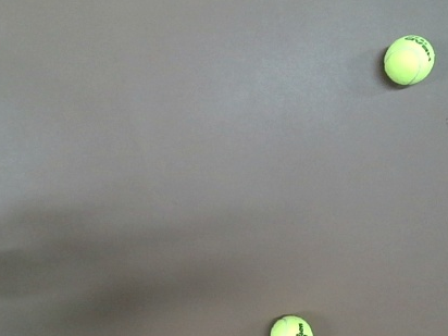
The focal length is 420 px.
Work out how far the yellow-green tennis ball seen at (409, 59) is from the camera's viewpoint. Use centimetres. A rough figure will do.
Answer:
approx. 57 centimetres
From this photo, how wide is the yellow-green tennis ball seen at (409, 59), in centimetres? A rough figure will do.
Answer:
approx. 7 centimetres
